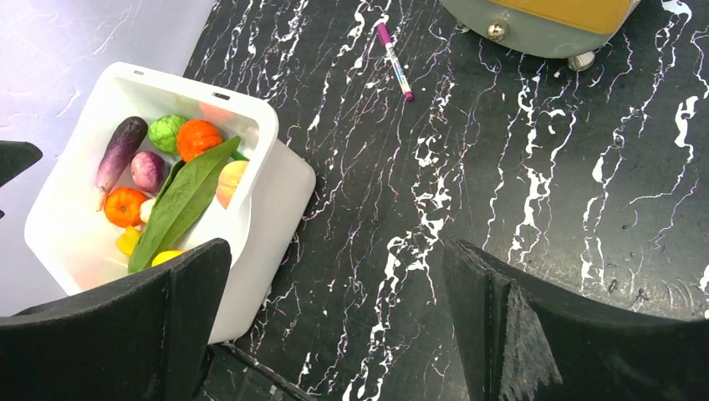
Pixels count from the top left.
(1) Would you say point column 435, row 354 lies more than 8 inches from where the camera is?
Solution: Yep.
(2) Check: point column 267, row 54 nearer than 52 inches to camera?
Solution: Yep.
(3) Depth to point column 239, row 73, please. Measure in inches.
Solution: 26.1 inches.
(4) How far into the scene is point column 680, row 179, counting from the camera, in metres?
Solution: 0.328 metres.
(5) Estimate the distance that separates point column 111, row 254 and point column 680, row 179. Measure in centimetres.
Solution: 75.7 centimetres.
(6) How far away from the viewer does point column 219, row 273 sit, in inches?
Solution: 5.3 inches.
